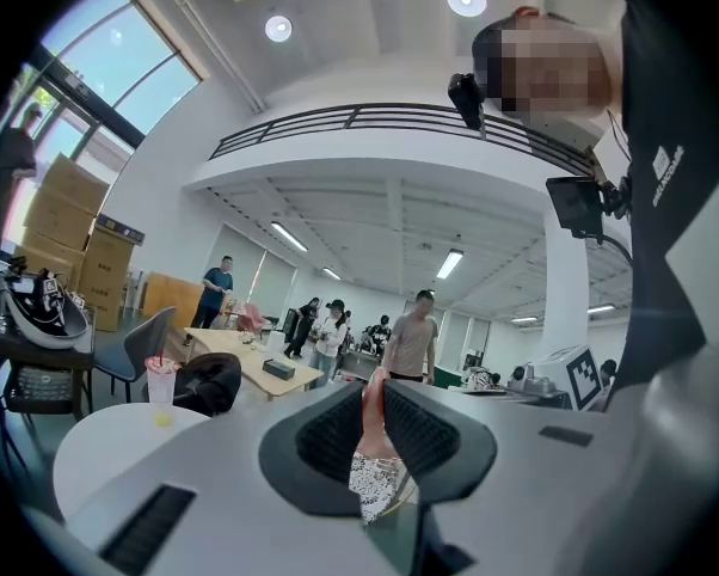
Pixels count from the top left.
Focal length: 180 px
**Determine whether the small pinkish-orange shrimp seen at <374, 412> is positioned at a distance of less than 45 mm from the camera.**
Nope.

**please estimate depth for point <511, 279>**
272.8 cm.

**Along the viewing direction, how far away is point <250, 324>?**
404.0 cm.

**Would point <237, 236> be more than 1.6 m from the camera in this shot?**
Yep.

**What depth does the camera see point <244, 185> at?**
252.5 cm.

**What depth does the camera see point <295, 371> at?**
156.7 cm.

